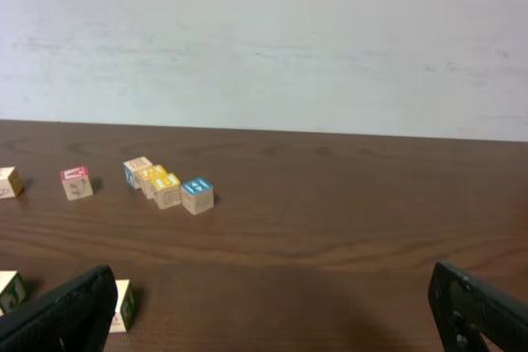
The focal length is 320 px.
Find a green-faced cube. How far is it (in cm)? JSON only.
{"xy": [126, 304], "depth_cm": 25.4}
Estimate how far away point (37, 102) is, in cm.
59.0
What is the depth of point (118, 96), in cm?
57.9
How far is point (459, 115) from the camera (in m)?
0.580
